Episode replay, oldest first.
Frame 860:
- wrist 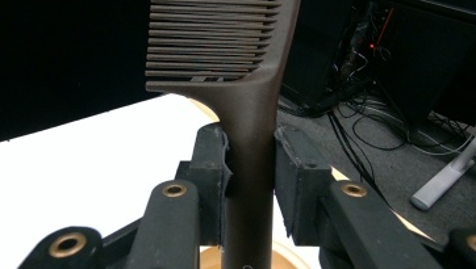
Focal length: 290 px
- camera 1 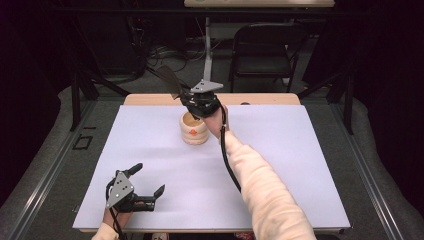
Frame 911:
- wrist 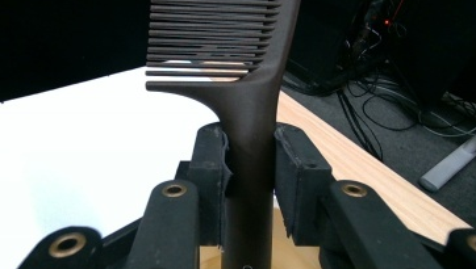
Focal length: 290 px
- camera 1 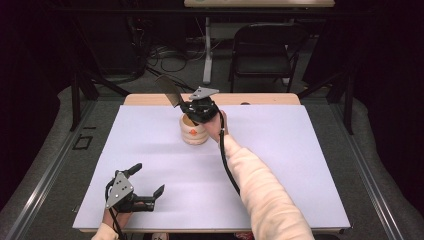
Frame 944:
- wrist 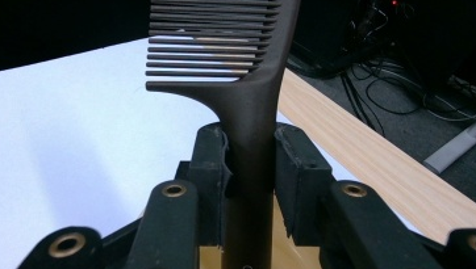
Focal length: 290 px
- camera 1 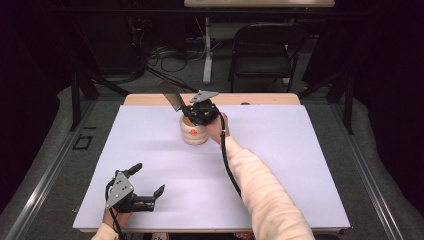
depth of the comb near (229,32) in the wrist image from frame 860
about 0.09 m
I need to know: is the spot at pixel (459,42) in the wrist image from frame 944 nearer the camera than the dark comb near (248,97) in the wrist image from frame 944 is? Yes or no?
no
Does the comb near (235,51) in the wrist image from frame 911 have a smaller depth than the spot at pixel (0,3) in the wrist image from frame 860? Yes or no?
yes
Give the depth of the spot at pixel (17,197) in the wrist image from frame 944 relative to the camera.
about 0.21 m
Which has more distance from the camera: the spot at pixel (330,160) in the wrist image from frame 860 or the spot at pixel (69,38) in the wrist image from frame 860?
the spot at pixel (330,160) in the wrist image from frame 860
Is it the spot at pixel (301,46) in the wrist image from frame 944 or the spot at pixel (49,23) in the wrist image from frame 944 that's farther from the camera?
the spot at pixel (301,46) in the wrist image from frame 944
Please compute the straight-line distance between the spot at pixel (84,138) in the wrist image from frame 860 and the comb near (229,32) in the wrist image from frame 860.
about 0.34 m
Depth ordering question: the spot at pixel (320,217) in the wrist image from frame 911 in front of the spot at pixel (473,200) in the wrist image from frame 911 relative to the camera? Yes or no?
yes
